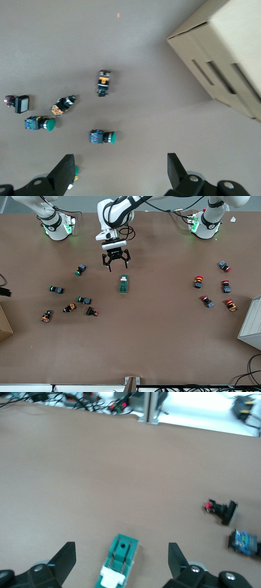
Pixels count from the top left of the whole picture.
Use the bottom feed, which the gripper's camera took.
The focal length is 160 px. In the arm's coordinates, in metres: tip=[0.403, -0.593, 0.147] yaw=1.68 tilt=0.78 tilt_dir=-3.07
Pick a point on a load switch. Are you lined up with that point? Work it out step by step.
Load switch: pixel (118, 562)
Going straight down, the gripper lands at: (123, 575)
Gap right in the image: about -0.010 m
Gap up in the image: about 0.022 m
Image right, in the arm's axes = (cos(yaw), sin(yaw)) = (cos(1.68), sin(1.68)) = (-0.109, 0.994)
Image up, in the arm's axes = (-sin(yaw), cos(yaw)) = (-0.994, -0.109)
Move = gap right * image right + gap up * image up = -0.010 * (-0.109, 0.994) + 0.022 * (-0.994, -0.109) = (-0.021, -0.012) m
Target = tip + move = (0.403, -0.593) + (-0.021, -0.012) = (0.382, -0.605) m
Length of the move = sqrt((-0.021)^2 + (-0.012)^2) = 0.024 m
Lined up (within 0.02 m)? 0.024 >= 0.02, so no
